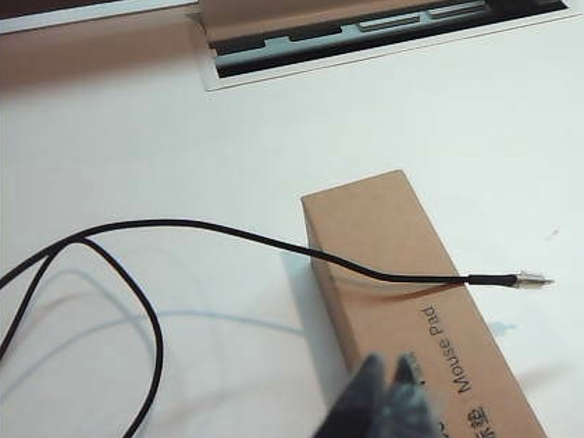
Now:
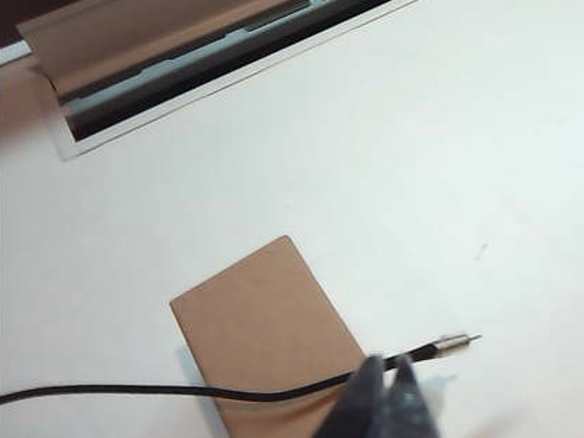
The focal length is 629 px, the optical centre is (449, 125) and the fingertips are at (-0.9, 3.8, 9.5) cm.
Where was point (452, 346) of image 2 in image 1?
[530, 280]
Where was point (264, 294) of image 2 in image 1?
[379, 206]
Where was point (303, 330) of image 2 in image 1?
[409, 238]
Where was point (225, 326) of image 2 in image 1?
[345, 222]
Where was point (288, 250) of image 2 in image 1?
[402, 181]
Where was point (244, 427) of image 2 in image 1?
[351, 298]
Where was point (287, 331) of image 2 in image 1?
[395, 236]
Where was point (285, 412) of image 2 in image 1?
[386, 295]
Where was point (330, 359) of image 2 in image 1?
[428, 264]
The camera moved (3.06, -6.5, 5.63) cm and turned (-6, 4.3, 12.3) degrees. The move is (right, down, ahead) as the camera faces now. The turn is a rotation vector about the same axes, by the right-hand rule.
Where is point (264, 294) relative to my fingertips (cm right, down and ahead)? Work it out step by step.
Match in image 1: (379, 206)
Lens distortion: small
Without the rotation = (379, 206) rotated by (6, -4.3, -12.3) degrees = (344, 159)
Parallax in y = 159 − 294 = -135 px
Pixels from centre = 159 − 125 = 34 px
Depth = (focal length × move down − pixels from centre × move ahead) ÷ parallax = (629 × (-6.5) − 34 × 5.63) ÷ (-135) = (-4088.5 − 191.42) ÷ (-135) = -4279.92 ÷ (-135) = 31.7 cm
Right of the camera = (x − centre x) × depth ÷ focal length = (264 − 449) × 31.7 ÷ 629 = -9.3 cm
Down from the camera = (y − centre y) × depth ÷ focal length = (294 − 125) × 31.7 ÷ 629 = 8.5 cm
Offset = (right, down, depth) − fingertips = (-9.3, 8.5, 31.7) − (-0.9, 3.8, 9.5) = (-8.4, 4.7, 22.2) cm
Between the fingers? no
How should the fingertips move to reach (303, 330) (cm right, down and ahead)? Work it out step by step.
Match in image 1: (409, 238)
Lens distortion: small
Without the rotation = (409, 238) rotated by (6, -4.3, -12.3) degrees = (380, 183)
Parallax in y = 183 − 330 = -147 px
Pixels from centre = 183 − 125 = 58 px
Depth = (focal length × move down − pixels from centre × move ahead) ÷ parallax = (629 × (-6.5) − 58 × 5.63) ÷ (-147) = (-4088.5 − 326.54) ÷ (-147) = -4415.04 ÷ (-147) = 30.0 cm
Right of the camera = (x − centre x) × depth ÷ focal length = (303 − 449) × 30.0 ÷ 629 = -7.0 cm
Down from the camera = (y − centre y) × depth ÷ focal length = (330 − 125) × 30.0 ÷ 629 = 9.8 cm
Offset = (right, down, depth) − fingertips = (-7.0, 9.8, 30.0) − (-0.9, 3.8, 9.5) = (-6.1, 6.0, 20.5) cm
Between the fingers? no
